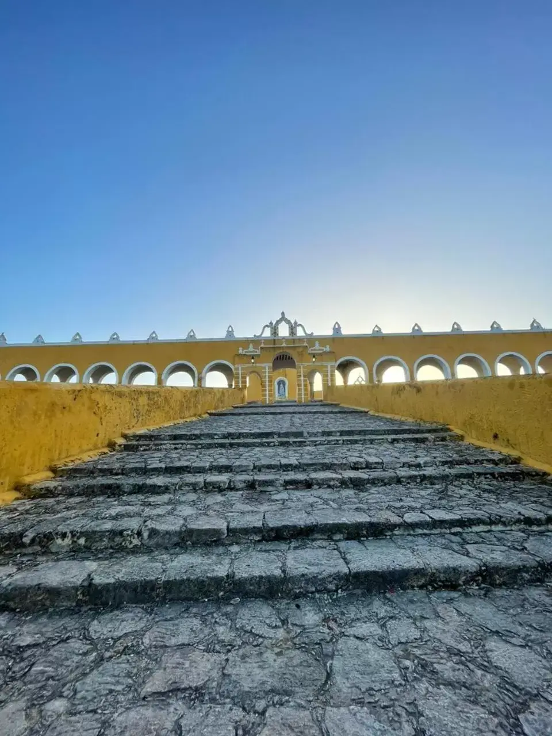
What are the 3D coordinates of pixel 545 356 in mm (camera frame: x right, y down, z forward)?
(17667, -735, 20422)

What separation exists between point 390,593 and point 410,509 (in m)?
0.84

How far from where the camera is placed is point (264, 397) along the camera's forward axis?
19188mm

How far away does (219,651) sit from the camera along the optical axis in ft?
3.97

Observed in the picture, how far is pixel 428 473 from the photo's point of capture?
9.71 ft

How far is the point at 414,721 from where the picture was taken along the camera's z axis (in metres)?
0.93

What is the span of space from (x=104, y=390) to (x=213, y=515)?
8.47ft

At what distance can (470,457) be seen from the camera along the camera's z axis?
3.30 m

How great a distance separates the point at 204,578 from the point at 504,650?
128 cm

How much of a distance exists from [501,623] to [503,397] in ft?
9.49

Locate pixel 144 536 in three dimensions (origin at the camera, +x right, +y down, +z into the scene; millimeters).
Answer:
(-817, 1045, 1929)

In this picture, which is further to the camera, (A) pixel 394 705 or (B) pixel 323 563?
(B) pixel 323 563

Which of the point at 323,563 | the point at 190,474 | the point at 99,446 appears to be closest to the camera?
the point at 323,563

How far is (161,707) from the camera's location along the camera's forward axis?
39.0 inches

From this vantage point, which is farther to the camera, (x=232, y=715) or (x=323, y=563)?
(x=323, y=563)

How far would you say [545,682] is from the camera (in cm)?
105

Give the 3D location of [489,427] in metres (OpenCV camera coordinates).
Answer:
(2.62, 0.73, 3.84)

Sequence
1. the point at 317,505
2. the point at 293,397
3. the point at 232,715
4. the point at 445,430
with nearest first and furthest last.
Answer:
the point at 232,715, the point at 317,505, the point at 445,430, the point at 293,397

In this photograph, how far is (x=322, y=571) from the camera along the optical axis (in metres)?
1.60

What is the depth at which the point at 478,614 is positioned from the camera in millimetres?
1395

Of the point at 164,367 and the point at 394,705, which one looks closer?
the point at 394,705

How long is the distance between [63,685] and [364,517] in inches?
66.6

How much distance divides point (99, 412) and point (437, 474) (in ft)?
12.6
